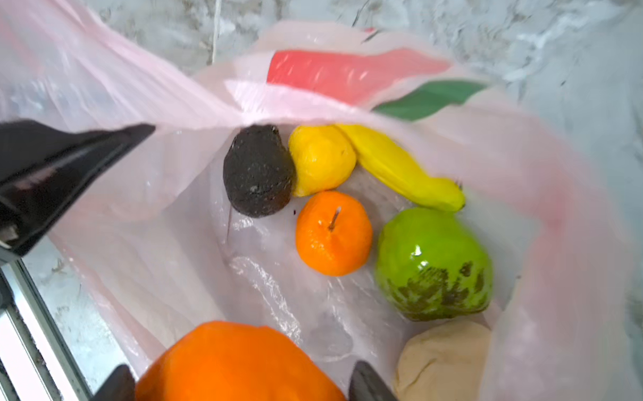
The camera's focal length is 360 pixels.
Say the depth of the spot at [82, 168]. Approximately 12.6 cm.
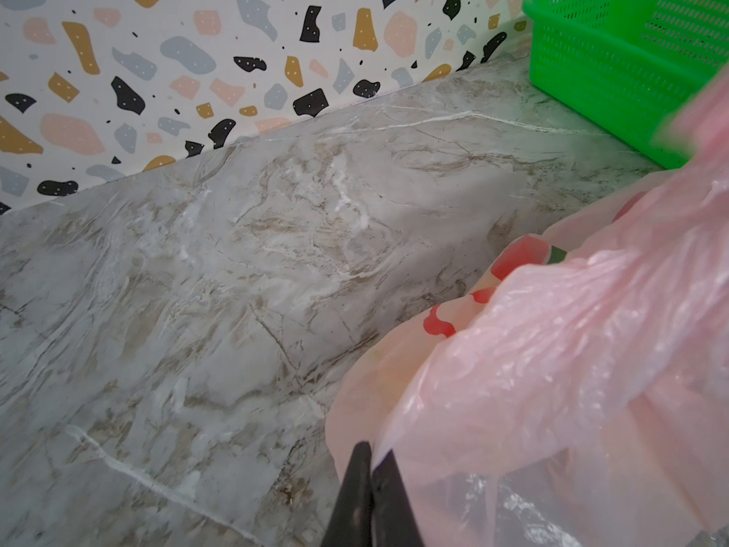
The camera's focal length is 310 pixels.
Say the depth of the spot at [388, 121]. Approximately 47.7 cm.
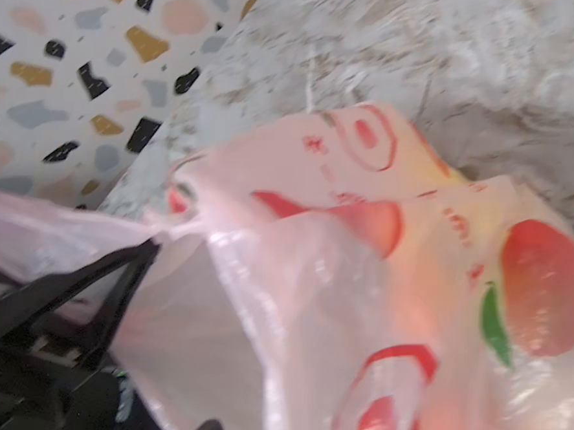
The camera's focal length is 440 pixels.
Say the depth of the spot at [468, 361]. Approximately 16.9 cm.
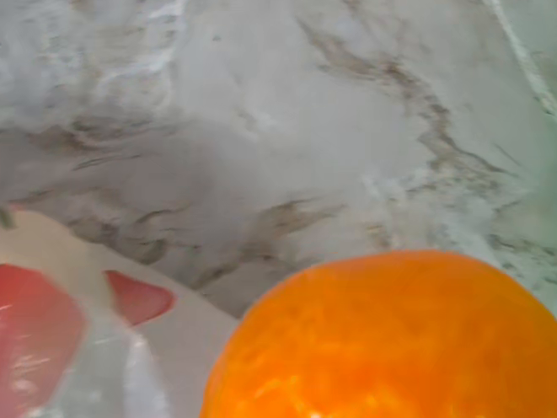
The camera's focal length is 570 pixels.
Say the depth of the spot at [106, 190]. Approximately 41.5 cm.
